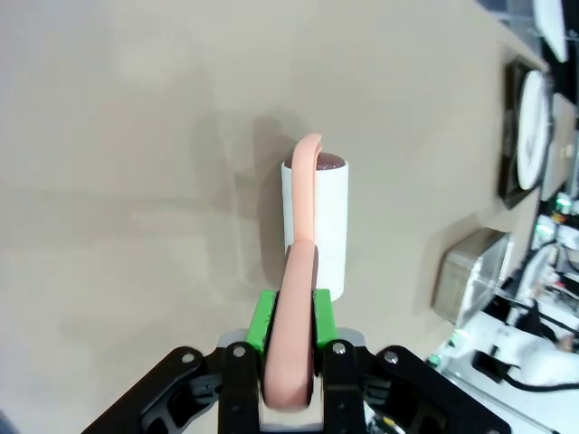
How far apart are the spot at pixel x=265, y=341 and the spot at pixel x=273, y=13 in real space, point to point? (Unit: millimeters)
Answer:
199
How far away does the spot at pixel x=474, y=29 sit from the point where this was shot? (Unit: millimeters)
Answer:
346
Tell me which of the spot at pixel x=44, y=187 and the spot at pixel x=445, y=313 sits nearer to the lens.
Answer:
spot at pixel x=44, y=187
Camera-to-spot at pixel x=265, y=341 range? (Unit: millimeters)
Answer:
118
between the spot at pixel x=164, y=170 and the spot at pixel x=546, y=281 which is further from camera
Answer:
spot at pixel x=546, y=281
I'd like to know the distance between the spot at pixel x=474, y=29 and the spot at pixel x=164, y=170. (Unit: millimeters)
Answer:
437
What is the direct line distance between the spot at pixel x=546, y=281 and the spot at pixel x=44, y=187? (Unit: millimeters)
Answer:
3137
